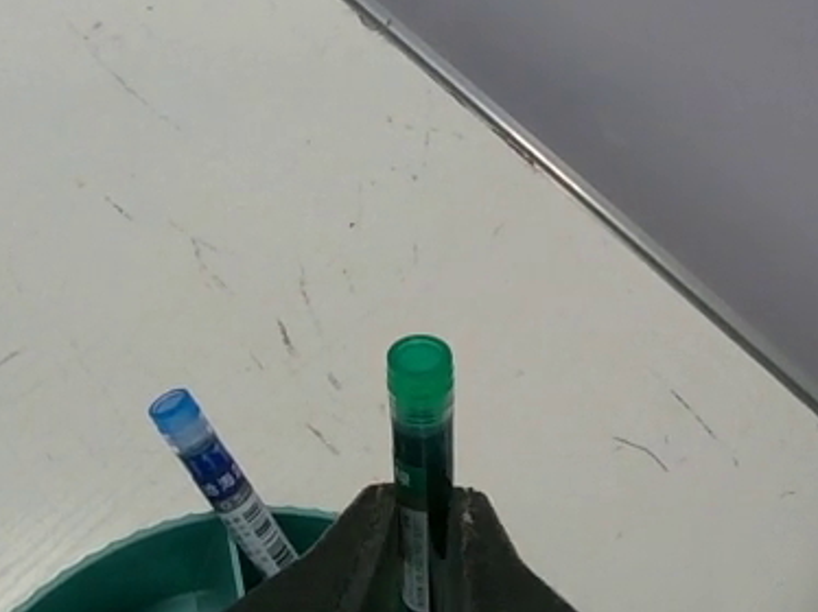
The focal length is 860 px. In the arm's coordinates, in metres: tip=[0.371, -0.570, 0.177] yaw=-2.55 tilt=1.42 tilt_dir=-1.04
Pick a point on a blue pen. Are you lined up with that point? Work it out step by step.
Blue pen: pixel (246, 501)
Spot straight below the gripper: (425, 506)
Gap right in the picture ≈ -0.024 m
Gap up in the picture ≈ 0.018 m
Picture right, in the arm's axes = (cos(yaw), sin(yaw)) = (cos(-2.55), sin(-2.55)) = (-0.830, -0.558)
Picture up, in the arm's axes = (-sin(yaw), cos(yaw)) = (0.558, -0.830)
Move = gap right × picture right + gap up × picture up = -0.024 × (-0.830, -0.558) + 0.018 × (0.558, -0.830) = (0.030, -0.002) m
New position = tip + move = (0.371, -0.570) + (0.030, -0.002) = (0.401, -0.572) m
Length of the move = √(0.030² + (-0.002)²) = 0.030 m
Lined up (within 0.02 m)? 0.030 ≥ 0.02, so no
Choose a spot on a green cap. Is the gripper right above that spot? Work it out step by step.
Green cap: pixel (431, 390)
Spot straight below the gripper: (425, 506)
Gap right in the picture ≈ -0.008 m
Gap up in the picture ≈ 0.008 m
Picture right, in the arm's axes = (cos(yaw), sin(yaw)) = (cos(-2.55), sin(-2.55)) = (-0.830, -0.558)
Picture up, in the arm's axes = (-sin(yaw), cos(yaw)) = (0.558, -0.830)
Move = gap right × picture right + gap up × picture up = -0.008 × (-0.830, -0.558) + 0.008 × (0.558, -0.830) = (0.011, -0.002) m
New position = tip + move = (0.371, -0.570) + (0.011, -0.002) = (0.382, -0.572) m
Length of the move = √(0.011² + (-0.002)²) = 0.011 m
Lined up (within 0.02 m)? 0.011 < 0.02, so yes
